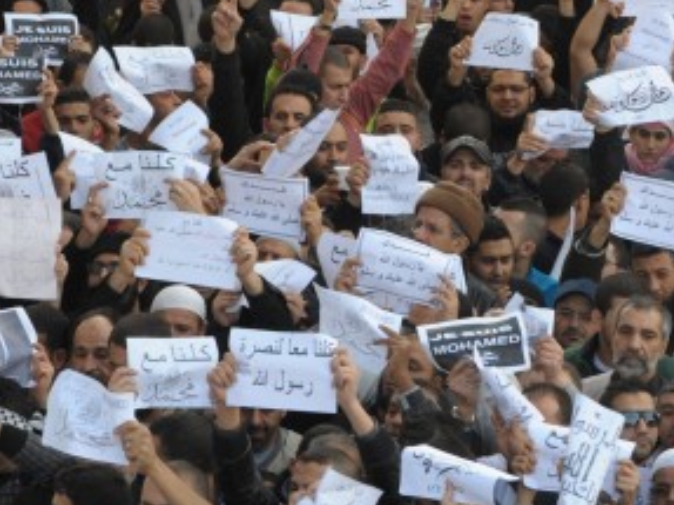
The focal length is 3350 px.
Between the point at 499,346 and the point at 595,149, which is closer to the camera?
the point at 499,346

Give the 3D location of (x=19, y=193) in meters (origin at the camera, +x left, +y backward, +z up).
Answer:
(1.20, -12.72, 0.22)

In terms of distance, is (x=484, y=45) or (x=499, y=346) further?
(x=484, y=45)

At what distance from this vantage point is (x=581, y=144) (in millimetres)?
13826

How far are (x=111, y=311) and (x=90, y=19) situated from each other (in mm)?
4533

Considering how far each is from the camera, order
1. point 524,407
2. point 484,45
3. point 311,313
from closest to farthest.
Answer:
point 524,407, point 311,313, point 484,45

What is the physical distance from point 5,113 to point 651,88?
108 inches

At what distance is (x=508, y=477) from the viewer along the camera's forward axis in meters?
9.88

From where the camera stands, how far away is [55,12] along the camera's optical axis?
14999mm

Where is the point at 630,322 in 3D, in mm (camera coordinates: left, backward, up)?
(-1025, -11674, -246)

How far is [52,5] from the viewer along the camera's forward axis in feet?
50.3

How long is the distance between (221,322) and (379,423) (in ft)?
4.39

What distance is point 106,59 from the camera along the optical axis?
44.6ft

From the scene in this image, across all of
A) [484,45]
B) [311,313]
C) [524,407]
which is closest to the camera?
[524,407]

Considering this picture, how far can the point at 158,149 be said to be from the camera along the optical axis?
44.7ft

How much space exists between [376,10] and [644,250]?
2.69 metres

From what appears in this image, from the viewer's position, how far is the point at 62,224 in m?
12.2

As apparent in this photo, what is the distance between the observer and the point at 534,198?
13427 millimetres

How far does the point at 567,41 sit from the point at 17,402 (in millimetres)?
5547

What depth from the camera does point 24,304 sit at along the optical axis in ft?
40.3

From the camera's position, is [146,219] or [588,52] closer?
[146,219]

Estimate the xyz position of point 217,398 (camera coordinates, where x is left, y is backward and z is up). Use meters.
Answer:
(0.37, -10.49, -0.46)

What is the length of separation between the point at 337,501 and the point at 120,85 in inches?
172
